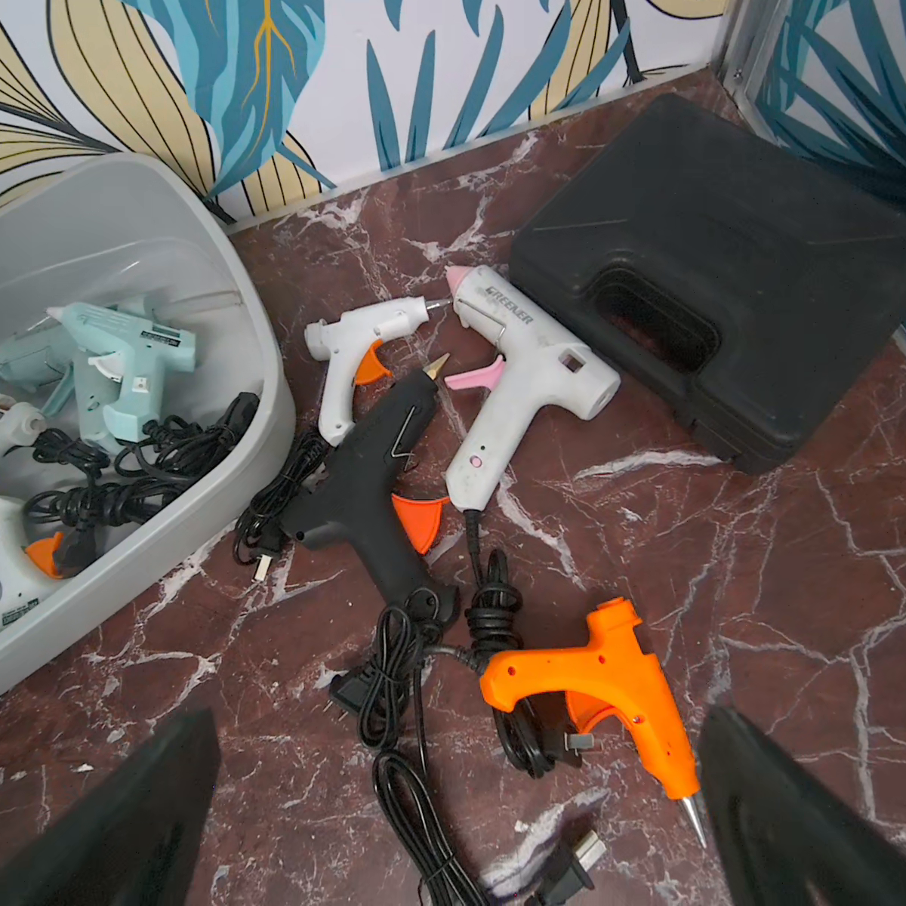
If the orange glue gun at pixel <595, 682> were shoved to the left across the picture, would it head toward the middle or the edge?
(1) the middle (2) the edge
(1)
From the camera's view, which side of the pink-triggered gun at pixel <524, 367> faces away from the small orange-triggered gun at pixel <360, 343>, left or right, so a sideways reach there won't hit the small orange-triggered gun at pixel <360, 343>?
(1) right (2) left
(1)
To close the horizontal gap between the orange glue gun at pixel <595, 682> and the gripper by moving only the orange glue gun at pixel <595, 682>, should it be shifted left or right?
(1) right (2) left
(2)
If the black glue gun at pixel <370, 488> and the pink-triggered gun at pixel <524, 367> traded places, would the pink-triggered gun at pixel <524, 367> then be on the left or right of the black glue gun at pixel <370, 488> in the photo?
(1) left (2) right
(1)
